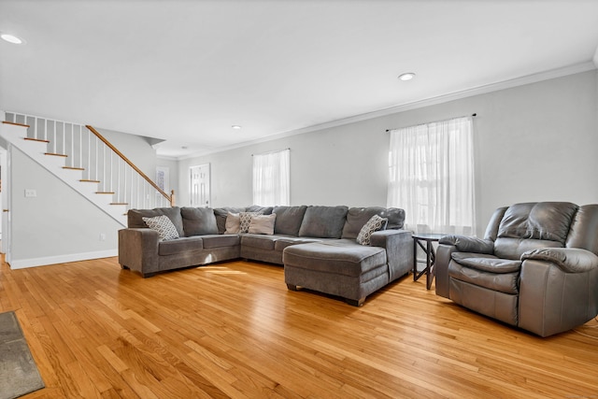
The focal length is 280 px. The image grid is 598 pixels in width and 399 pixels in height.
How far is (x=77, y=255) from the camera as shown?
4.91 meters

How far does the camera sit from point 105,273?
13.0 ft

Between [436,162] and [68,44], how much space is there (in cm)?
438

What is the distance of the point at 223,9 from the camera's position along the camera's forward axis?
6.95 ft

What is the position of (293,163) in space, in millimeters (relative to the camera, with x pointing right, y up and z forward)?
(-105, 746, 5656)

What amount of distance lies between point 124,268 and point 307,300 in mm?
3109

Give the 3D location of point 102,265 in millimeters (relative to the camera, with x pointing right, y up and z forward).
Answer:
(-3199, -1079, 4492)

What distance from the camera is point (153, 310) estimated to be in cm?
252

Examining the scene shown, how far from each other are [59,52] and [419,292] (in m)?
4.45

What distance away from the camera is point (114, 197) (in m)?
5.72

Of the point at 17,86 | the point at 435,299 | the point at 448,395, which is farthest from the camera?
the point at 17,86

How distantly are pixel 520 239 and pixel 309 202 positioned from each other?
3351 mm

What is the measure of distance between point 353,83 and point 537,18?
1746mm

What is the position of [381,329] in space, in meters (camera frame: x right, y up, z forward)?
(0.64, -1.00, 2.14)

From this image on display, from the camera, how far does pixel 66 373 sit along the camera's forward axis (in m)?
1.59

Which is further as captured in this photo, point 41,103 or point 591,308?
point 41,103

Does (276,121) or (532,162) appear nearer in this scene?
(532,162)

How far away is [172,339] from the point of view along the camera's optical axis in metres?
1.98

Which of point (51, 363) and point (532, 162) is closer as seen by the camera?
point (51, 363)

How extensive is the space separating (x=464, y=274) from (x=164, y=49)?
3.49 metres

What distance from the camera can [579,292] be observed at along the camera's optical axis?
6.70 feet

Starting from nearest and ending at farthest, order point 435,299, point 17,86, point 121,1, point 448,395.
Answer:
point 448,395, point 121,1, point 435,299, point 17,86

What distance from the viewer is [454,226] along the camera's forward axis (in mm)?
3723
